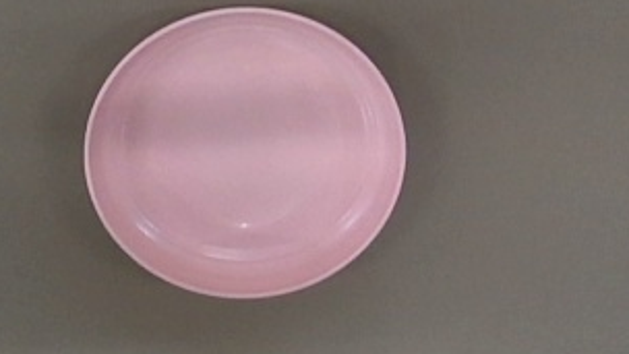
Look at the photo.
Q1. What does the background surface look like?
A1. It is a plain, flat, brownish-grey surface.

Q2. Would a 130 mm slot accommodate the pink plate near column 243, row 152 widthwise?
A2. no

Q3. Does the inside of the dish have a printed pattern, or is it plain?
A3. It is plain, with no printed pattern, just some soft shading and shiny highlights.

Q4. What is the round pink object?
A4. A plate or shallow bowl

